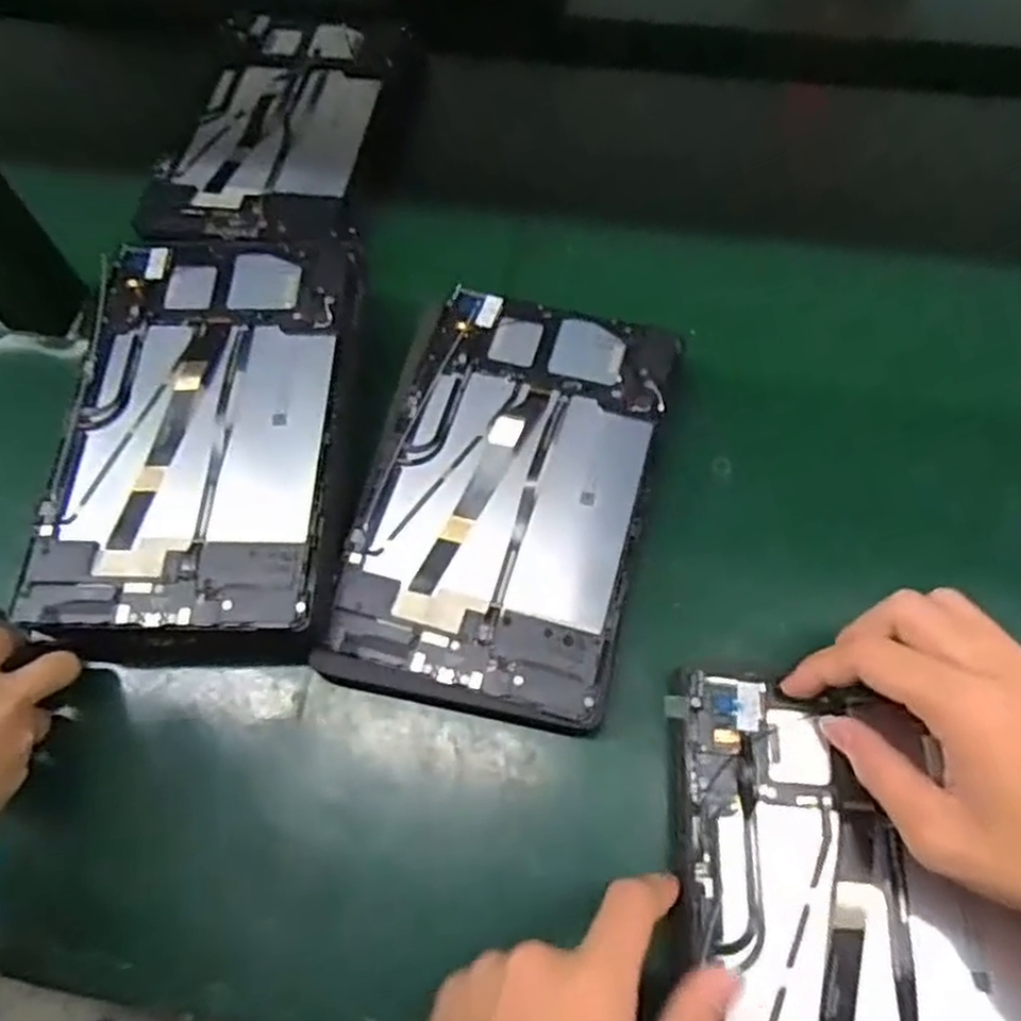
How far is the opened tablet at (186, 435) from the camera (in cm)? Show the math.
Edges: (186, 242), (186, 630)
Actual size ≈ 21.7 cm
Size in the image = 630 - 242 = 388 px
Focal length ≈ 760 px
Depth = focal length × actual size / size in the image = 760 × 21.7 / 388 = 42.5 cm
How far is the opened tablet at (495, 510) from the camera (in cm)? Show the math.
Edges: (540, 304), (452, 707)
Actual size ≈ 23.2 cm
Size in the image = √((540 - 452)² + (707 - 304)²) = 412 px
Depth = focal length × actual size / size in the image = 760 × 23.2 / 412 = 42.8 cm
